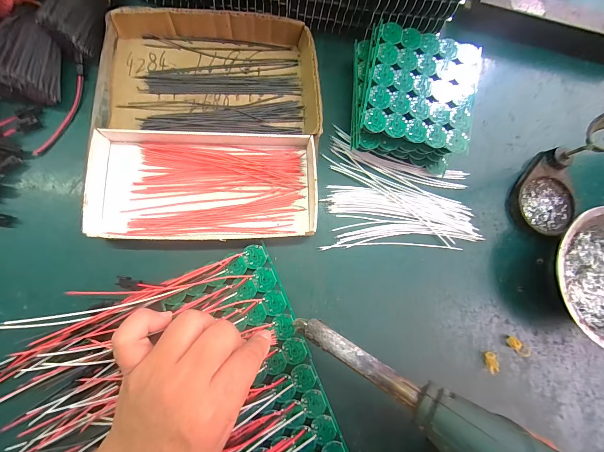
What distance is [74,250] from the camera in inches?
9.39

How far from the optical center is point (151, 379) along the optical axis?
16.5 centimetres

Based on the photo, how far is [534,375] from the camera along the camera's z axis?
265mm

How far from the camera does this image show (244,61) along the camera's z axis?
275 millimetres

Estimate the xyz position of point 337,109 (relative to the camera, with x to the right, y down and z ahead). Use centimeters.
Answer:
(3.6, -12.1, 28.8)

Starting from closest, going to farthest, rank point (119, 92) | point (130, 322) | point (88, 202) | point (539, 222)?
1. point (130, 322)
2. point (88, 202)
3. point (119, 92)
4. point (539, 222)

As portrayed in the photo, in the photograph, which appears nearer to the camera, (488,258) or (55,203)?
(55,203)

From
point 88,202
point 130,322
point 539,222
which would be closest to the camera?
point 130,322

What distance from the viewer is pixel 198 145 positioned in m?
0.26

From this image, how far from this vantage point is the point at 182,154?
0.25 metres

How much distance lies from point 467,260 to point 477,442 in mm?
173

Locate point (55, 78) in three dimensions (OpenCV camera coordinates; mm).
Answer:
(-218, -130, 245)

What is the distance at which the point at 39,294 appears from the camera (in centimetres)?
23.0

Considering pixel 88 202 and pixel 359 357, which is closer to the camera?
pixel 359 357

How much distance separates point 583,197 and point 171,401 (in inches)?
16.89

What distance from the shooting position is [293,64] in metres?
0.28

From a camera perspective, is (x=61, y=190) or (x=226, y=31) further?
(x=226, y=31)

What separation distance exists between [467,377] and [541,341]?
8.5 cm

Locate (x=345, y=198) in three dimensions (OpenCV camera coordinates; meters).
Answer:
(0.042, -0.027, 0.271)

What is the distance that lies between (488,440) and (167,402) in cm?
17.3

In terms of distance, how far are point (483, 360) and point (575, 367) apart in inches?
3.64

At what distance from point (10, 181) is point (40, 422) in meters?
0.20

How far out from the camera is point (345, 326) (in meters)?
0.25
